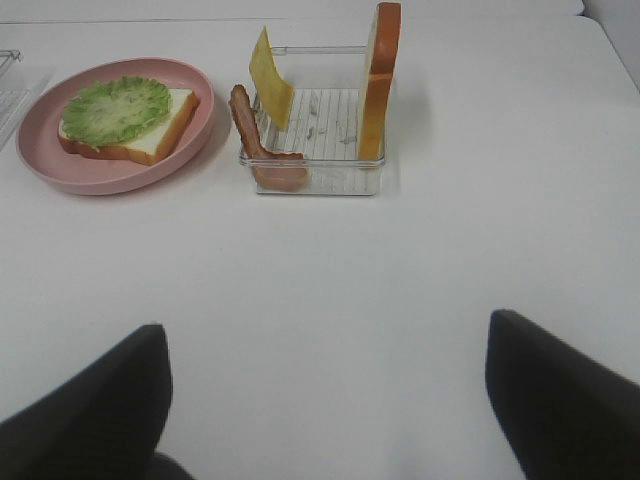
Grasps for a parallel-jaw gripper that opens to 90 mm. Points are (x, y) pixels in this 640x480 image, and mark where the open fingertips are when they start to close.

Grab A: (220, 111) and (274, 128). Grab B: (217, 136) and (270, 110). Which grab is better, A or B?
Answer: A

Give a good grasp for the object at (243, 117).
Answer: [[217, 122], [280, 124]]

